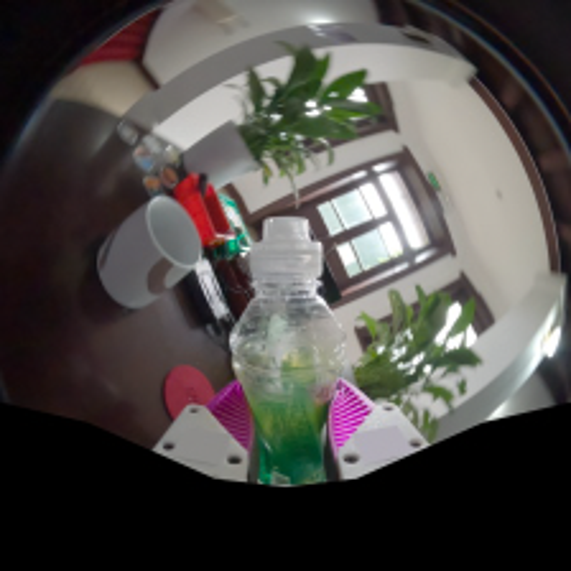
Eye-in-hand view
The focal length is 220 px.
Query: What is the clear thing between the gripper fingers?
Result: a plastic bottle
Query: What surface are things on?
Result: They are on a dark brown tabletop.
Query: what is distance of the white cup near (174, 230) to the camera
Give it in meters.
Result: about 0.22 m
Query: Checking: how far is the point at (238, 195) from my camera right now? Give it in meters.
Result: about 3.29 m
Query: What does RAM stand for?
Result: random-access memory
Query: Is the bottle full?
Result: No, it is only partly filled with green liquid.
